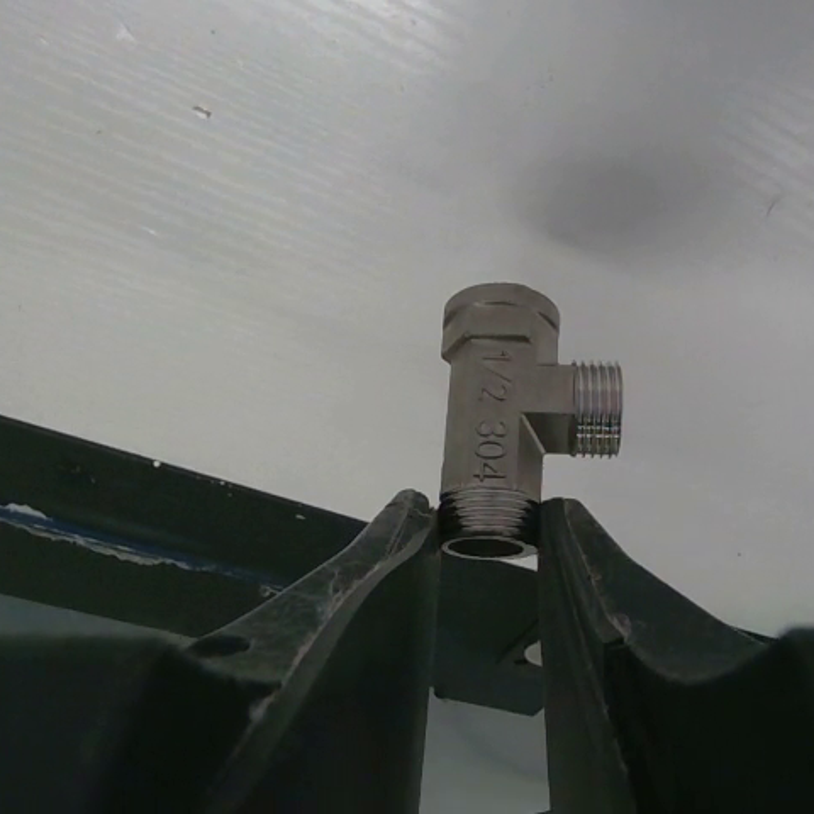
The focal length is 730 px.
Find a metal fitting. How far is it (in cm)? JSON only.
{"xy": [535, 407], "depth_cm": 14.2}
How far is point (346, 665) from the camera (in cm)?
6.3
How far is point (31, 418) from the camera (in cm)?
25.6
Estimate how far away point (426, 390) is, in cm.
24.1
